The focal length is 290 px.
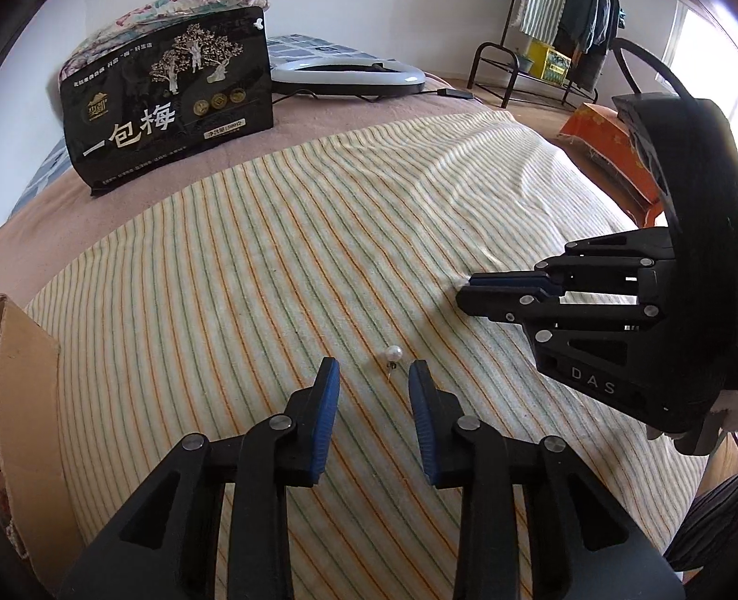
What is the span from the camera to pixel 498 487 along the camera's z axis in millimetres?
51

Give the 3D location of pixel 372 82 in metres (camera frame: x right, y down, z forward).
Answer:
(0.004, -0.279, 0.300)

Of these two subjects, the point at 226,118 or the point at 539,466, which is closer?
the point at 539,466

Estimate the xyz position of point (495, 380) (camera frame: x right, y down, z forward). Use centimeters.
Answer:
(6.7, 4.3, 14.0)

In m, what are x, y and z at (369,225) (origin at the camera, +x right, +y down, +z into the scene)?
(0.001, -0.049, 0.188)

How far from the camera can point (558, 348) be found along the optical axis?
9.2cm

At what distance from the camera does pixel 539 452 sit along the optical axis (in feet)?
0.205

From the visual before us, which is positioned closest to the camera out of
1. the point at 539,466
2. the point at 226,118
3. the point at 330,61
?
the point at 539,466

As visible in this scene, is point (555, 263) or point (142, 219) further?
point (142, 219)

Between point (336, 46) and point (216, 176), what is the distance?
892 millimetres

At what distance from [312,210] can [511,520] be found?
0.641 feet

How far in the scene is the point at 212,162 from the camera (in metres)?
0.228

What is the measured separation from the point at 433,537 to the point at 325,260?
16.0cm

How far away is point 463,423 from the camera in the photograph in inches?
2.98

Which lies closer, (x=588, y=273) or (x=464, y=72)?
(x=588, y=273)

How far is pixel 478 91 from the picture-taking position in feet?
4.678

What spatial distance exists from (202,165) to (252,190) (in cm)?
8.6

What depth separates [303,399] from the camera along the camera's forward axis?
3.59 inches

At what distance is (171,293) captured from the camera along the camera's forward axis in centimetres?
14.8

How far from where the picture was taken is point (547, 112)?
5.041 feet

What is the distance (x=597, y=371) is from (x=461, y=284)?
104 millimetres

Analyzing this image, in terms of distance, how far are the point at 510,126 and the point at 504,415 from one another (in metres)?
0.381

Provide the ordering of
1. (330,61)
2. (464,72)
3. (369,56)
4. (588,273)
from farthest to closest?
(464,72), (369,56), (330,61), (588,273)
